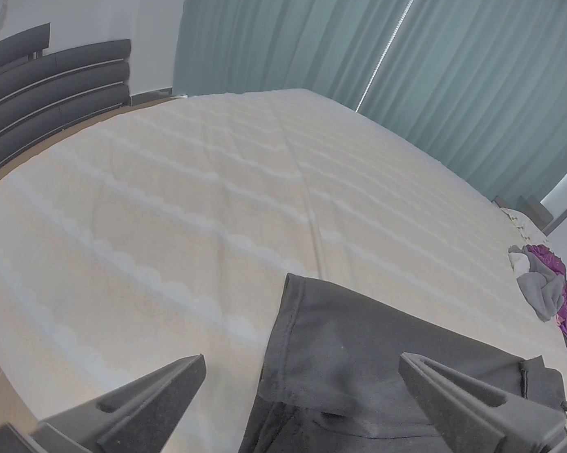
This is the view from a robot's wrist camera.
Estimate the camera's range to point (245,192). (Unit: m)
0.263 metres

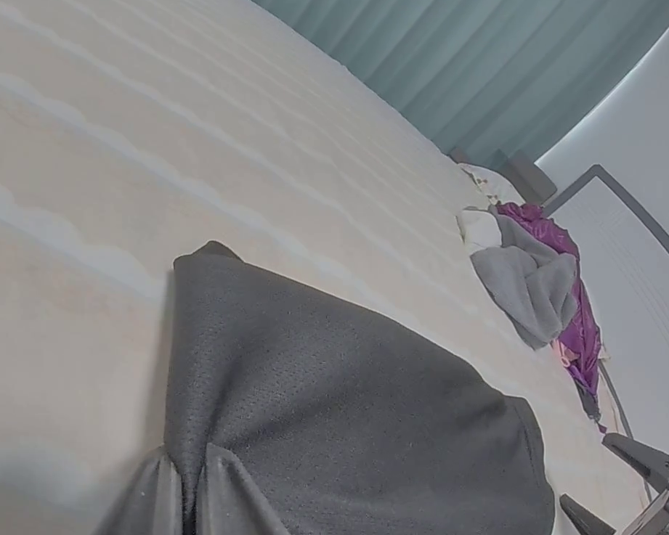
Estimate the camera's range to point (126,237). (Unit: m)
0.132 metres

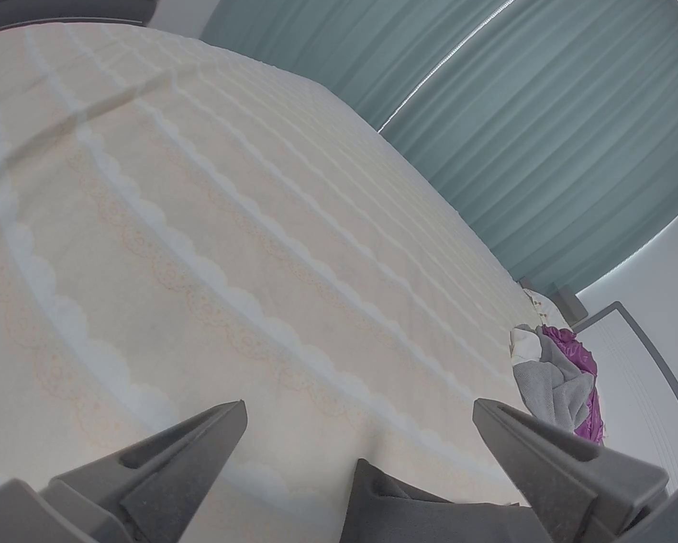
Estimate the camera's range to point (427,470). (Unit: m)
0.138 metres

